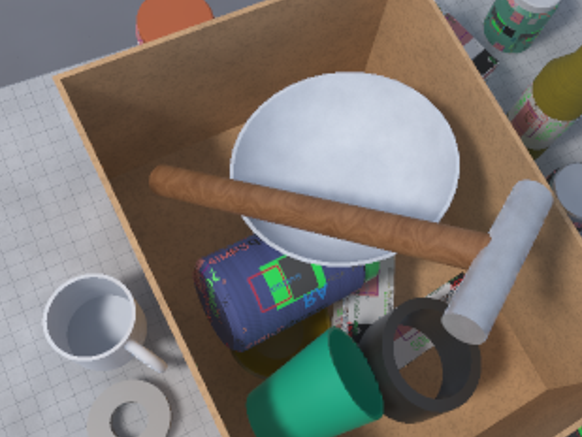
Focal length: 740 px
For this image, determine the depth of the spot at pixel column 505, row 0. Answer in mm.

777 mm.

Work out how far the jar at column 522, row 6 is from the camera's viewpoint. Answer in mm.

761 mm.

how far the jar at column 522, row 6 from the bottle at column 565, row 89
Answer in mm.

147 mm.

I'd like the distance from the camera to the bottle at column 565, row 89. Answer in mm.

662 mm.

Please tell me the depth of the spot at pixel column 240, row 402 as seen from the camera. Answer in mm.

719 mm.

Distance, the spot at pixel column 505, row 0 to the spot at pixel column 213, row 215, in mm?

388 mm.

